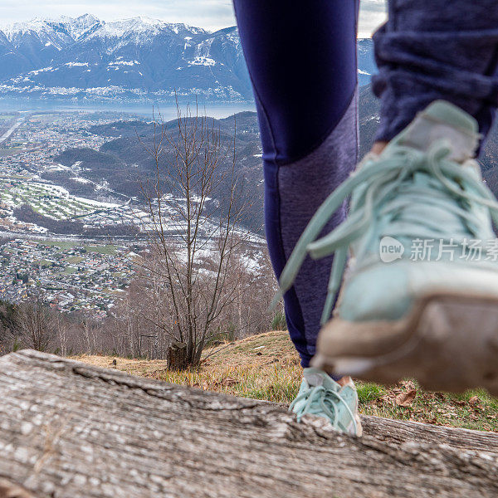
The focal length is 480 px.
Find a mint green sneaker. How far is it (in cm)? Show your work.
Location: (328, 402)
Edges: (300, 383), (362, 429)
Apparent size = √((362 − 300)² + (429 − 383)²) = 77 px
Real size ≈ 12.0 cm
Depth = focal length × real size / apparent size = 480 × 12.0 / 77 = 74.8 cm
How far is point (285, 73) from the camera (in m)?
0.619
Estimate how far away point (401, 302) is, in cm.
38.6
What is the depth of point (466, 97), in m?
0.472
